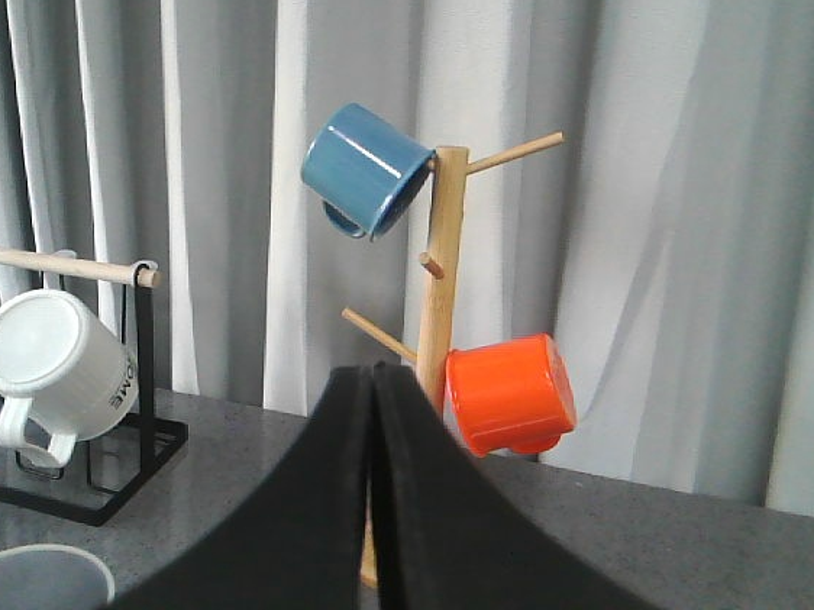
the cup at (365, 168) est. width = 76mm
